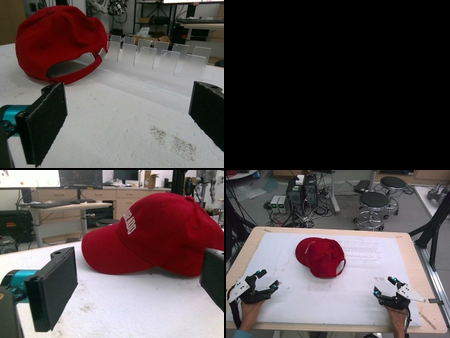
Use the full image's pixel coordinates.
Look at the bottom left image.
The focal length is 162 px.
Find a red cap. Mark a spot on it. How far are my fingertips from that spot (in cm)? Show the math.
Where the fingertips would meet: at (137, 257), depth ≈ 11.2 cm
Red cap: at (162, 234), depth ≈ 24.1 cm
Forward = object depth - fingertip depth = 24.1 - 11.2 = 12.9 cm
Right of the fingertips ≈ 5.0 cm
Down from the fingertips ≈ -2.8 cm
Distance = √(forward² + right² + down²) = √(12.9² + 5.0² + (-2.8)²) = 14.1 cm
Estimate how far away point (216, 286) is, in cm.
8.7
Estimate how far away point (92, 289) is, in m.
0.231
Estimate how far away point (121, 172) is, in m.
2.742
